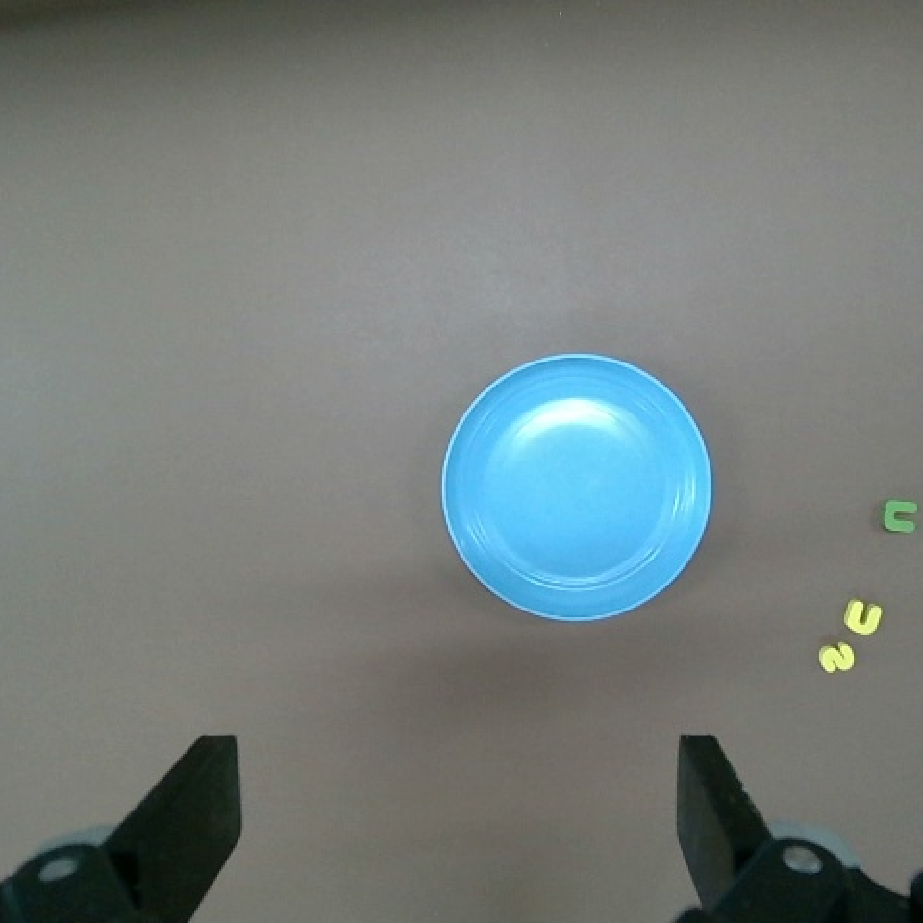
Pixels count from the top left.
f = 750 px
### How far does the hand need to go straight ahead to be even with the blue plate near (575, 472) in meters?
Approximately 0.405 m.

### lateral/vertical alignment correction for the blue plate
(in meters)
0.061 m right and 0.025 m up.

